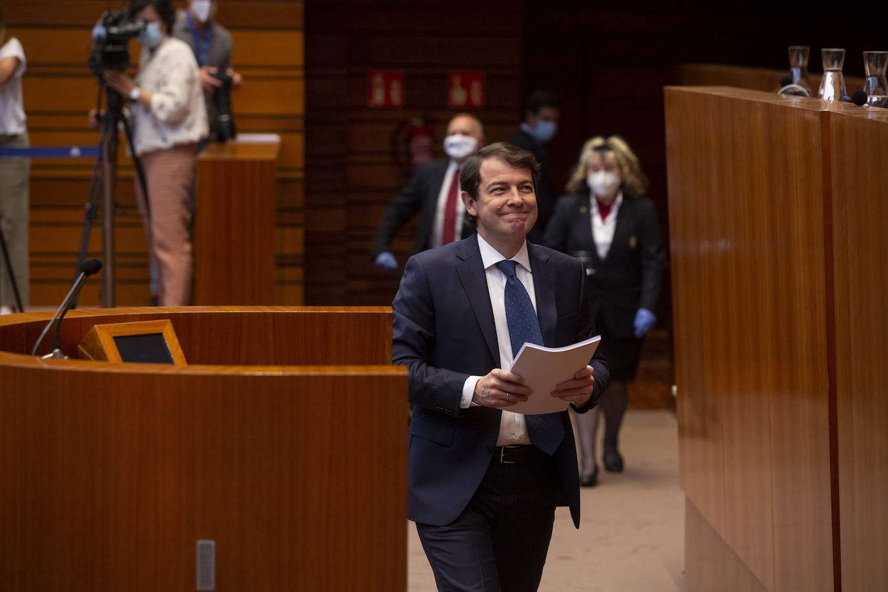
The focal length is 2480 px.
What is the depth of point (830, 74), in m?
7.152
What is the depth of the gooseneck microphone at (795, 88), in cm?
771.9
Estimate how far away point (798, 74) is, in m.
8.109
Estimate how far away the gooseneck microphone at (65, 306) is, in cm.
512.1
